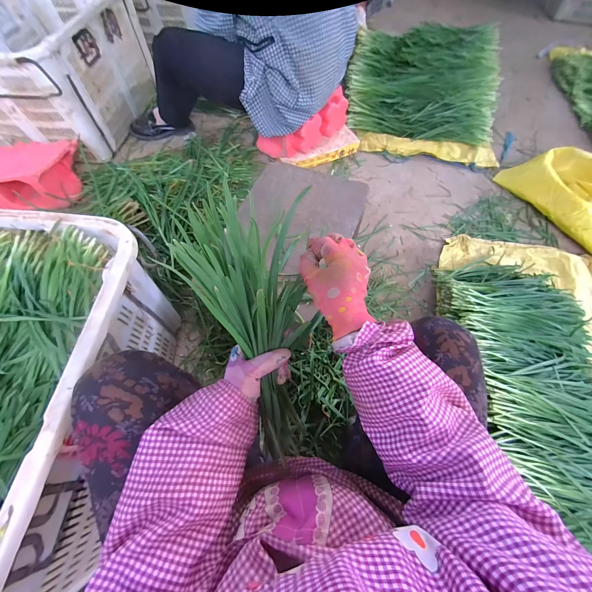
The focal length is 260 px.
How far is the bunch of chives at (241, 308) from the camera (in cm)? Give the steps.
Edge pixels: (175, 219), (298, 445)
Physical span ~ 34.9 cm
Span in pixels = sqrt((298 - 175)**2 + (445 - 219)**2) = 257 px
Distance from the camera = focal length * physical span / span in pixels = 260 * 34.9 / 257 = 35.3 cm
